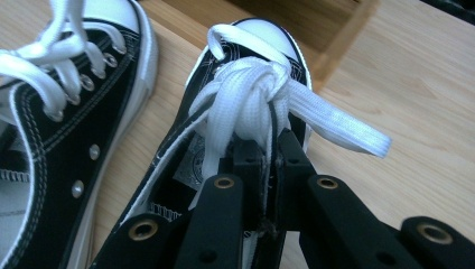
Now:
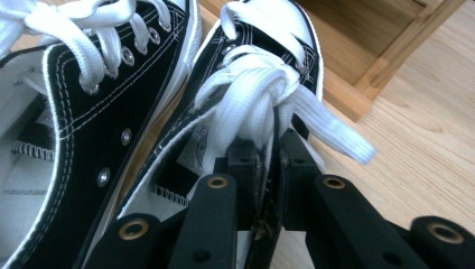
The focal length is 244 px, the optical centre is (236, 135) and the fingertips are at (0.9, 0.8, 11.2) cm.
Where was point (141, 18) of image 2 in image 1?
[96, 46]
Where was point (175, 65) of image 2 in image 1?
[133, 83]
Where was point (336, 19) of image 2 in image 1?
[283, 22]
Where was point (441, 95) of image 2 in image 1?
[378, 81]
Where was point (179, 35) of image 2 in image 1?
[135, 55]
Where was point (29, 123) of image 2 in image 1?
[3, 152]
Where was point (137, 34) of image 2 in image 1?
[93, 61]
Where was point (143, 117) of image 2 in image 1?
[109, 132]
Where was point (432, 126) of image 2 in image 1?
[372, 108]
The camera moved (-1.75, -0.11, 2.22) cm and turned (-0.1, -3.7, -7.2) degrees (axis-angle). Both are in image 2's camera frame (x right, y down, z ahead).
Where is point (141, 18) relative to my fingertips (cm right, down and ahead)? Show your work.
Match in image 1: (96, 46)
Lens distortion: small
With the camera's turn undone = (96, 46) rotated by (0.1, 3.7, 7.2) degrees = (128, 33)
Shift in y = 33 - 18 = 15 px
Pixels from centre = 33 - 135 = -102 px
Depth = (focal length * move down - pixels from centre * move ahead) / shift = (244 * (-0.11) - (-102) * 2.22) / 15 = (-26.84 - (-226.44)) / 15 = 199.6 / 15 = 13.3 cm
Right of the camera = (x - centre x) * depth / focal length = (141 - 236) * 13.3 / 244 = -5.2 cm
Down from the camera = (y - centre y) * depth / focal length = (18 - 135) * 13.3 / 244 = -6.4 cm
From the fingertips = (right, down, depth) - fingertips = (-5.2, -6.4, 13.3) - (0.9, 0.8, 11.2) = (-6.1, -7.2, 2.1) cm
Between the fingers? no
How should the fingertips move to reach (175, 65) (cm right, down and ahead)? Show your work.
Match in image 1: (133, 83)
Lens distortion: small
With the camera's turn undone = (133, 83) rotated by (0.1, 3.7, 7.2) degrees = (158, 73)
Shift in x = 158 - 175 = -17 px
Pixels from centre = 158 - 236 = -78 px
Depth = (focal length * move right - pixels from centre * move ahead) / shift = (244 * (-1.75) - (-78) * 2.22) / (-17) = (-427 - (-173.16)) / (-17) = -253.84 / (-17) = 14.9 cm
Right of the camera = (x - centre x) * depth / focal length = (175 - 236) * 14.9 / 244 = -3.7 cm
Down from the camera = (y - centre y) * depth / focal length = (65 - 135) * 14.9 / 244 = -4.3 cm
From the fingertips = (right, down, depth) - fingertips = (-3.7, -4.3, 14.9) - (0.9, 0.8, 11.2) = (-4.6, -5.1, 3.7) cm
Between the fingers? no
